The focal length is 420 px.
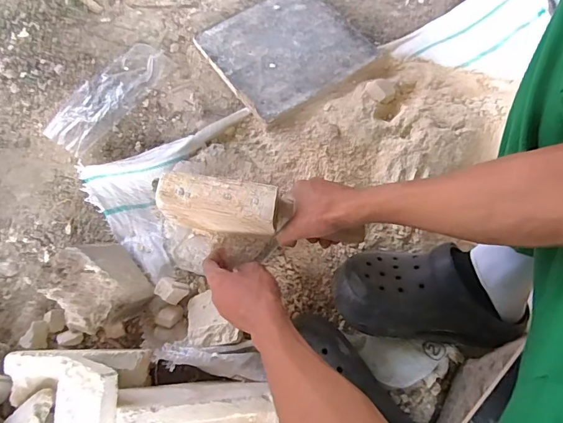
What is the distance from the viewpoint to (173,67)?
2.466 feet

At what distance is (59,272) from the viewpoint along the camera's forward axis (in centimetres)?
54.0

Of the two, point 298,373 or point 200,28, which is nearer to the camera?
point 298,373

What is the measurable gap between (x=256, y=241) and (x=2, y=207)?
42.2cm

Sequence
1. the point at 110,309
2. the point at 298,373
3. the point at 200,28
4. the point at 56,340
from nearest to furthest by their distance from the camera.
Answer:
the point at 298,373
the point at 110,309
the point at 56,340
the point at 200,28

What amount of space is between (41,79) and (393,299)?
2.217 feet

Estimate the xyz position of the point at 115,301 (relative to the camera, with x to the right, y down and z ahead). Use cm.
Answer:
(-21.8, 11.8, 55.0)

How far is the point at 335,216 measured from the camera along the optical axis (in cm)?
47.2

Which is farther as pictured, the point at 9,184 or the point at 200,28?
the point at 200,28

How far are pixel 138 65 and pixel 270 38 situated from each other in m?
0.239

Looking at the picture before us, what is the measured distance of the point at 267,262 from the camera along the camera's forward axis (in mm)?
623

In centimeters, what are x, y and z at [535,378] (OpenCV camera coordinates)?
(21.0, 13.7, 34.4)

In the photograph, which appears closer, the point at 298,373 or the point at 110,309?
the point at 298,373

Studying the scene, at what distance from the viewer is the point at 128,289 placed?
564 millimetres

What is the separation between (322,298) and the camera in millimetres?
615

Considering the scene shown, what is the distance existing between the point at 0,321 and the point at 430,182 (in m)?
0.629

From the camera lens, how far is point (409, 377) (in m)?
0.557

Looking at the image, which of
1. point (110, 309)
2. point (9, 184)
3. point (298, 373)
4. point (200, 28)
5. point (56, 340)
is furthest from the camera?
point (200, 28)

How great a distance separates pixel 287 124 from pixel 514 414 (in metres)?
0.492

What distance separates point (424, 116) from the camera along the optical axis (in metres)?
0.657

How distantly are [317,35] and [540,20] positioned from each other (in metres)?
0.387

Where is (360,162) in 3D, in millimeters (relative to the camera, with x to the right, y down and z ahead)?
(125, -77, 659)

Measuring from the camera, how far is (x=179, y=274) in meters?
0.628
